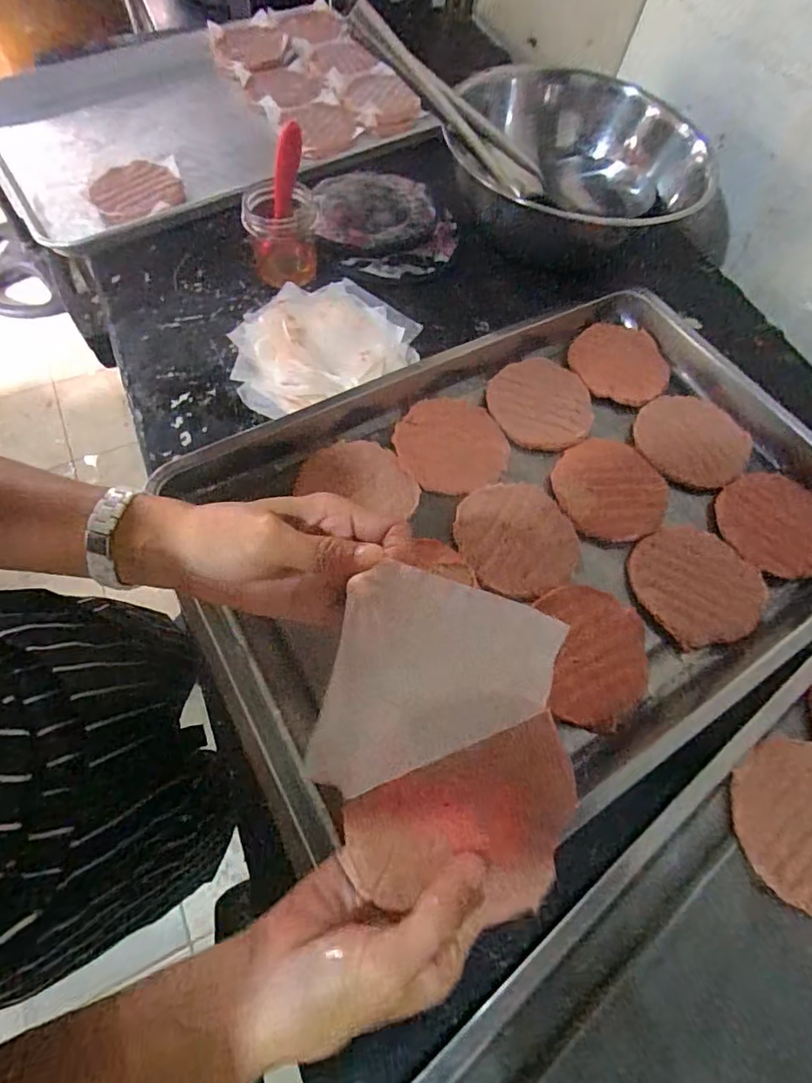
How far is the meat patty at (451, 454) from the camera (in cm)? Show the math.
Edge pixels: (393, 447), (510, 447)
Physical size ≈ 11.6 cm
Apparent size = 510 - 393 = 117 px
Focal length ≈ 530 px
Distance = focal length * physical size / apparent size = 530 * 11.6 / 117 = 52.5 cm
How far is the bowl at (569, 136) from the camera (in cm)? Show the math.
Edge pixels: (463, 100), (706, 138)
Physical size ≈ 29.7 cm
Apparent size = sqrt((706 - 463)^2 + (138 - 100)^2) = 246 px
Distance = focal length * physical size / apparent size = 530 * 29.7 / 246 = 64.0 cm
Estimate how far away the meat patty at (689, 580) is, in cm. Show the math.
Edge pixels: (643, 539), (745, 638)
Physical size ≈ 12.7 cm
Apparent size = sqrt((745 - 643)^2 + (638 - 539)^2) = 142 px
Distance = focal length * physical size / apparent size = 530 * 12.7 / 142 = 47.4 cm
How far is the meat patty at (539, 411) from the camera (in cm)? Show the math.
Edge pixels: (485, 405), (592, 405)
Physical size ≈ 11.2 cm
Apparent size = 592 - 485 = 107 px
Distance = focal length * physical size / apparent size = 530 * 11.2 / 107 = 55.5 cm
